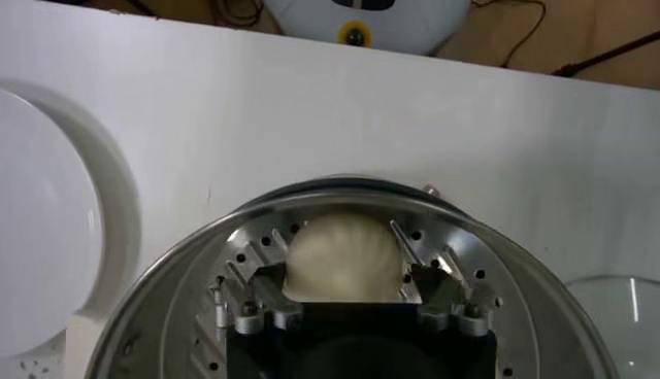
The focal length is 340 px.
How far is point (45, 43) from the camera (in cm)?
37.8
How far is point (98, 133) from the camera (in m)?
0.39
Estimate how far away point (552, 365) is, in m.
0.23
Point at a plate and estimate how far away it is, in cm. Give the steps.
Pixel: (52, 226)
Edges: (51, 121), (51, 337)
Apparent size = 337 - 121 = 216 px
Actual size ≈ 25.1 cm
Distance = focal length · actual size / apparent size = 340 · 25.1 / 216 = 39.5 cm
